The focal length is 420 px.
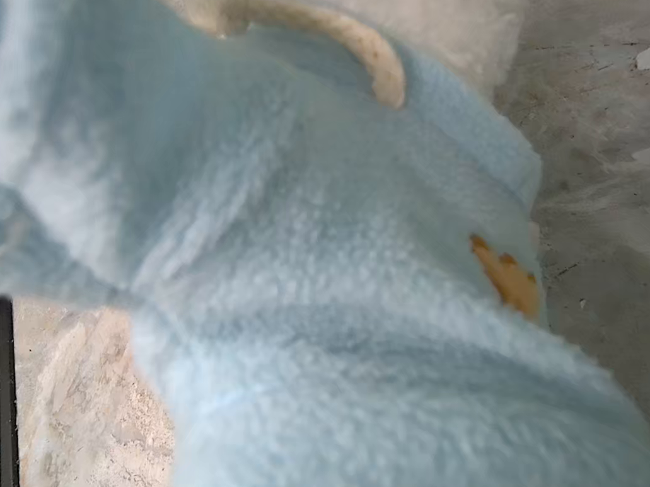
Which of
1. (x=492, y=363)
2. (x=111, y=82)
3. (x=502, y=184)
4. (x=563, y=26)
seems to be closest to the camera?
(x=111, y=82)

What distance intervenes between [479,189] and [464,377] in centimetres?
5.0

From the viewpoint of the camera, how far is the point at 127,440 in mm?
225

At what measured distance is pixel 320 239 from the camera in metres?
0.06

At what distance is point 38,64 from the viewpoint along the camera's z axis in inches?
1.45

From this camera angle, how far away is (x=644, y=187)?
19.7cm

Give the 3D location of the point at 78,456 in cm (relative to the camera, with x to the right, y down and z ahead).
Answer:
(-13.8, 11.1, 23.1)

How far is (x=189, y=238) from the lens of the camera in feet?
0.16

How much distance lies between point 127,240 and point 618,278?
7.68 inches

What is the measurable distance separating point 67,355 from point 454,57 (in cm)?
28.0

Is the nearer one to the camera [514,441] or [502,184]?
[514,441]

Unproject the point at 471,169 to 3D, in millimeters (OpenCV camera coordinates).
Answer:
(32, -16, 100)

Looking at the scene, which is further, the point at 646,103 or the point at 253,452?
the point at 646,103

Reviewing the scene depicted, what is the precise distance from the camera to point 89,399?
0.806ft

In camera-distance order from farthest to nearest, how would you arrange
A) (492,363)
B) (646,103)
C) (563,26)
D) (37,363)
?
1. (37,363)
2. (563,26)
3. (646,103)
4. (492,363)

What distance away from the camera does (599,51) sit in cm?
23.5

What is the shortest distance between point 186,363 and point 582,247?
0.19 m

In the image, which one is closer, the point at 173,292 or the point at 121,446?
the point at 173,292

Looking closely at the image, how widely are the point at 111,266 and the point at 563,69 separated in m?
0.26

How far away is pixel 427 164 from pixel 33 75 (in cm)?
7.2

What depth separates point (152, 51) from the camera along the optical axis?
0.147ft

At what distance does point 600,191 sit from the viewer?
203 mm

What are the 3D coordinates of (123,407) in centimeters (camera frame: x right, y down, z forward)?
(-11.5, 8.6, 23.5)
